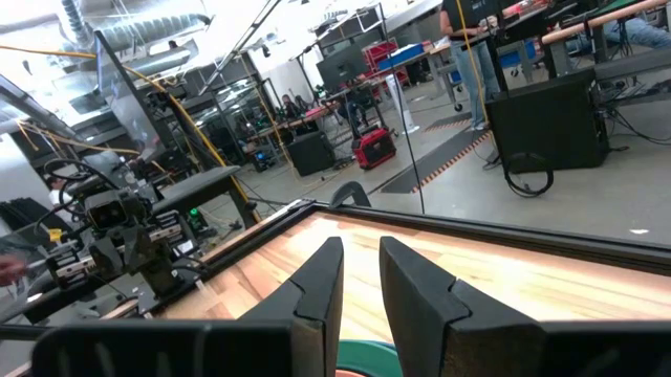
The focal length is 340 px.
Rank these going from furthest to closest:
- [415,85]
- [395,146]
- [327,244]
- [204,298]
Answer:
[415,85]
[395,146]
[204,298]
[327,244]

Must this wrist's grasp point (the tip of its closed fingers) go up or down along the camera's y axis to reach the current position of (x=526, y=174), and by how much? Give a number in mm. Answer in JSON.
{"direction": "up", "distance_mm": 124}

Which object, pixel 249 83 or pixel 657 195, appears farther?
pixel 249 83

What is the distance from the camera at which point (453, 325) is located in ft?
0.200

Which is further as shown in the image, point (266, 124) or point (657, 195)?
point (266, 124)

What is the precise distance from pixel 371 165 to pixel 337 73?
1262mm

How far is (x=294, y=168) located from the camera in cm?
535.5

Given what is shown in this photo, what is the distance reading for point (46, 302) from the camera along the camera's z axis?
0.940m

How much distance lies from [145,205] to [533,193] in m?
2.046

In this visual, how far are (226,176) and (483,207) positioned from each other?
5.292 feet

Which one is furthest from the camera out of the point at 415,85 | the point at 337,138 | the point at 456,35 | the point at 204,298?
the point at 415,85

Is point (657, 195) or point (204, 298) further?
point (657, 195)

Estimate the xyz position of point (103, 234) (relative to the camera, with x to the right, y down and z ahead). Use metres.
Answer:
(-0.348, 0.066, 0.510)

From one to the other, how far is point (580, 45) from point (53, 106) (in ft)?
18.963

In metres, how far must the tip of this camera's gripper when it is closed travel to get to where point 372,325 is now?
0.309

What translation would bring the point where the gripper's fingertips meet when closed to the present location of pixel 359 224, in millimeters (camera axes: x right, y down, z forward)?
(40, 48, 546)

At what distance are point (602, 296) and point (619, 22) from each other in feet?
8.675

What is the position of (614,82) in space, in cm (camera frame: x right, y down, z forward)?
(177.8, -68.2, 211.9)

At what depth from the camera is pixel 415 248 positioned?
49.7 cm

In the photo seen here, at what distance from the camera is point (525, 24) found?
2464 millimetres

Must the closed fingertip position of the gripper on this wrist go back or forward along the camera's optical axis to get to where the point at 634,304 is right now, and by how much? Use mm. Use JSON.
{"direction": "forward", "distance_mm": 170}

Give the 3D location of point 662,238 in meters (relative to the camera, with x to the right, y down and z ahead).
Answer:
(1.290, 0.188, 1.319)

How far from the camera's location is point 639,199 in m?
1.582

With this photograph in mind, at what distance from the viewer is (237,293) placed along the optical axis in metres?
0.596

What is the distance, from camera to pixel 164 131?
1064 mm

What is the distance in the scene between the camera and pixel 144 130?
1.116m

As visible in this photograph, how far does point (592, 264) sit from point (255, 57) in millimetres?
5560
